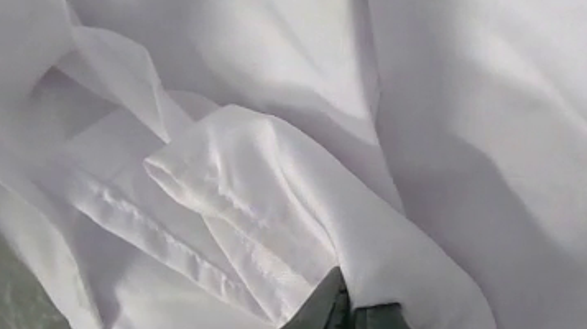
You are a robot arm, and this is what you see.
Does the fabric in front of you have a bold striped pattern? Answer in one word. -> No
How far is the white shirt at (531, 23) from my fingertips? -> 7 cm.
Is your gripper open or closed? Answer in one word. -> Closed
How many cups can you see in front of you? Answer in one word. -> Zero
